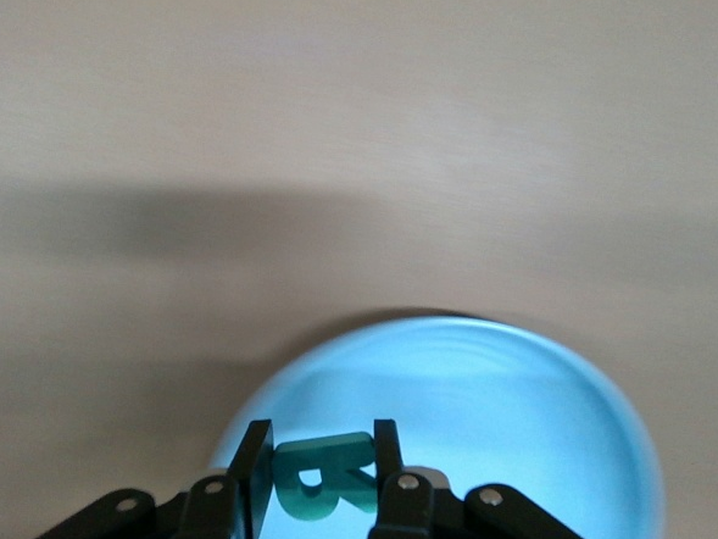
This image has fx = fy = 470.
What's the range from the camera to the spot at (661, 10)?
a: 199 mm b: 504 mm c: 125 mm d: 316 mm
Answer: a
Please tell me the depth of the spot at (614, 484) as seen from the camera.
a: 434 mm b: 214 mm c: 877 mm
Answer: b
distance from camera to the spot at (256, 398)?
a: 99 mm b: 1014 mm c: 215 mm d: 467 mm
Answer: c
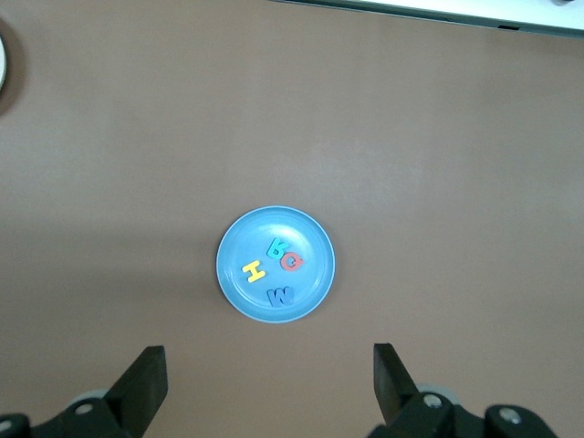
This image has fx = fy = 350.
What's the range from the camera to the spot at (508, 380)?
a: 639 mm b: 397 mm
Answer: a
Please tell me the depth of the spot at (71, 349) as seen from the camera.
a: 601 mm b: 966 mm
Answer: a
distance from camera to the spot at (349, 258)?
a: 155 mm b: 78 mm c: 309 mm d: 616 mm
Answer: d
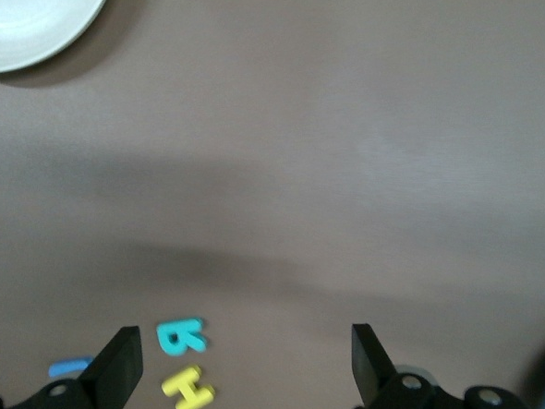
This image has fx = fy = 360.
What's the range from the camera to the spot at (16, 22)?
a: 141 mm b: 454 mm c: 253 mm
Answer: c
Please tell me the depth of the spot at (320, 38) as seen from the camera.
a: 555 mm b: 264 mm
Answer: b
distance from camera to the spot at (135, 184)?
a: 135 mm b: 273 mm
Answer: b
